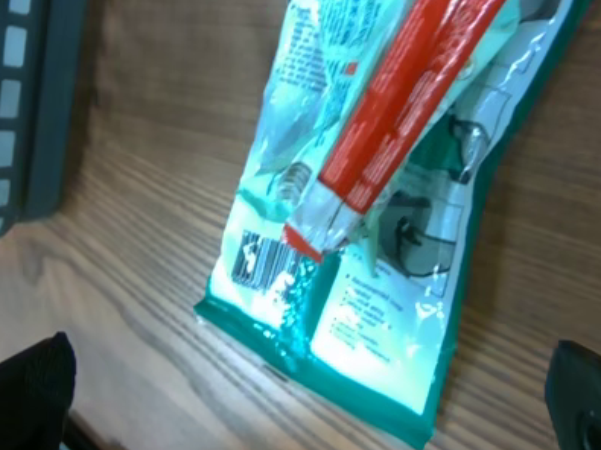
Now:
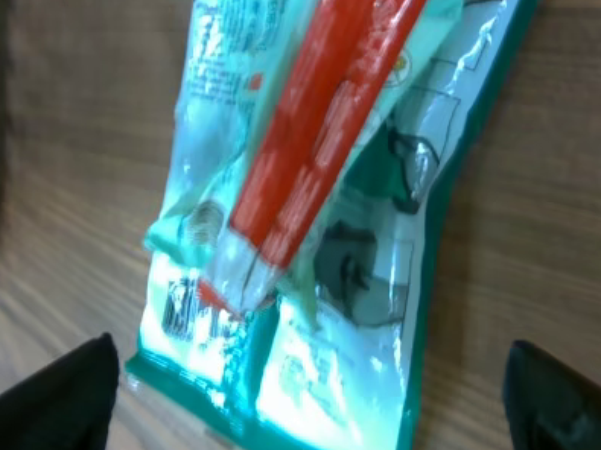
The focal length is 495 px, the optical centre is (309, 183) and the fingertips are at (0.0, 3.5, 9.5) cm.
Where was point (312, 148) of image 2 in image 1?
[396, 120]
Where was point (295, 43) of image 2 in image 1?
[387, 40]
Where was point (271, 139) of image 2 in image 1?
[361, 112]
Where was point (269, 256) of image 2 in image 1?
[352, 204]
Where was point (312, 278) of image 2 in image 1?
[378, 231]
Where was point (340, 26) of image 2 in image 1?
[426, 29]
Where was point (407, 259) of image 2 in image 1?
[456, 220]
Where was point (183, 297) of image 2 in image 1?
[253, 249]
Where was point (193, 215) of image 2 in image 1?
[284, 173]
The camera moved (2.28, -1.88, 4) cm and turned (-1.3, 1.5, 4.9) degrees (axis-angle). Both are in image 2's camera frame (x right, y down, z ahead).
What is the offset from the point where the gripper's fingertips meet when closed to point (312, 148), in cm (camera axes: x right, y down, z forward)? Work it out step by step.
Match in image 1: (396, 120)
Lens distortion: small
With the camera's turn undone = (396, 120) rotated by (1.3, -1.5, -4.9) degrees = (377, 102)
Parallax in x = 377 − 312 = 65 px
Pixels from centre = 377 − 309 = 68 px
Depth = (focal length × move right − pixels from centre × move ahead) / parallax = (495 × 2.28 − 68 × 4) / 65 = (1128.6 − 272) / 65 = 856.6 / 65 = 13.2 cm
Right of the camera = (x − centre x) × depth / focal length = (312 − 309) × 13.2 / 495 = 0.1 cm
Down from the camera = (y − centre y) × depth / focal length = (148 − 183) × 13.2 / 495 = -0.9 cm
Offset = (right, down, depth) − fingertips = (0.1, -0.9, 13.2) − (0.0, 3.5, 9.5) = (0.1, -4.4, 3.7) cm
Between the fingers? no
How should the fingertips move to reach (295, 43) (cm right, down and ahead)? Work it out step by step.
Match in image 1: (387, 40)
Lens distortion: small
With the camera's turn undone = (387, 40) rotated by (1.3, -1.5, -4.9) degrees = (361, 23)
Parallax in x = 361 − 295 = 66 px
Pixels from centre = 361 − 309 = 52 px
Depth = (focal length × move right − pixels from centre × move ahead) / parallax = (495 × 2.28 − 52 × 4) / 66 = (1128.6 − 208) / 66 = 920.6 / 66 = 13.9 cm
Right of the camera = (x − centre x) × depth / focal length = (295 − 309) × 13.9 / 495 = -0.4 cm
Down from the camera = (y − centre y) × depth / focal length = (43 − 183) × 13.9 / 495 = -3.9 cm
Offset = (right, down, depth) − fingertips = (-0.4, -3.9, 13.9) − (0.0, 3.5, 9.5) = (-0.4, -7.4, 4.4) cm
Between the fingers? no
